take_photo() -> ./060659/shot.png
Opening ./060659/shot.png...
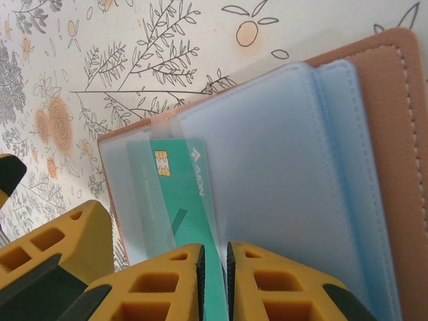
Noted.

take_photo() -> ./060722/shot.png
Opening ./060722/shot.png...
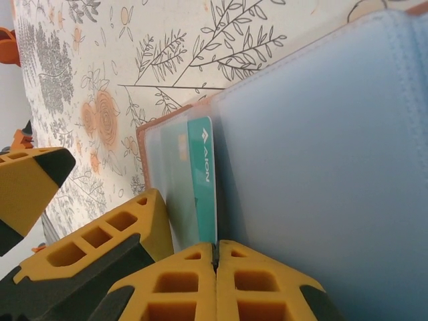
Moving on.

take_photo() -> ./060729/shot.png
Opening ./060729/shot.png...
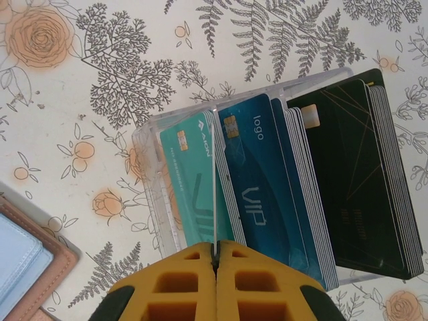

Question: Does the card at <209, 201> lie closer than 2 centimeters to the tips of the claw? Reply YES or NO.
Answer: NO

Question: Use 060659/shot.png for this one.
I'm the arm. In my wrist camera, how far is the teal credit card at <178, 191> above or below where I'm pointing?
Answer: up by 1.0 centimeters

